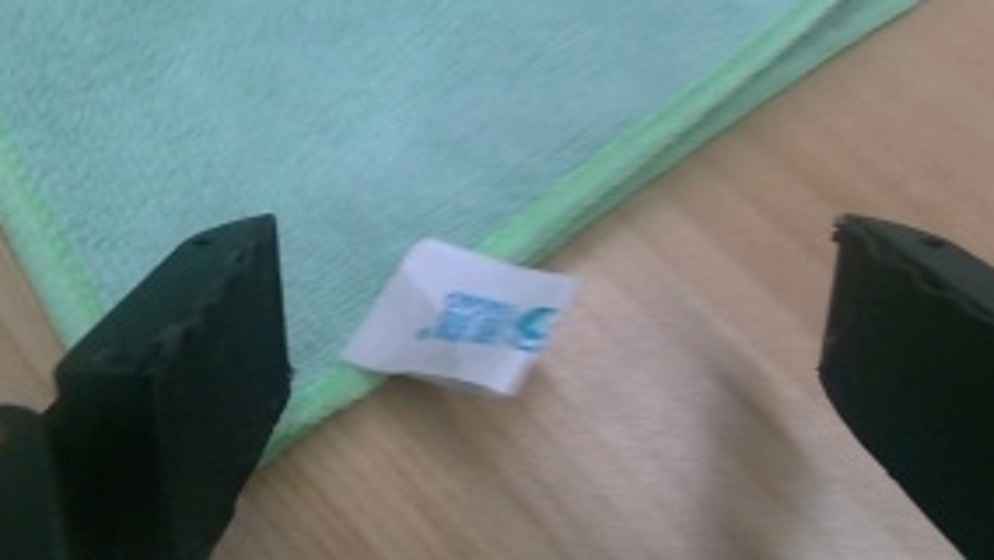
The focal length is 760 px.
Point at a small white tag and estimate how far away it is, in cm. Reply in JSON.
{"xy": [456, 330], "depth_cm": 11.4}
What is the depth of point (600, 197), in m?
0.136
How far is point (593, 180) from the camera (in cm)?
13.7
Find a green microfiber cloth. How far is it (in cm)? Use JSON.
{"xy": [390, 26], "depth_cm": 15.7}
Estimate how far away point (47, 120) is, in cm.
15.1
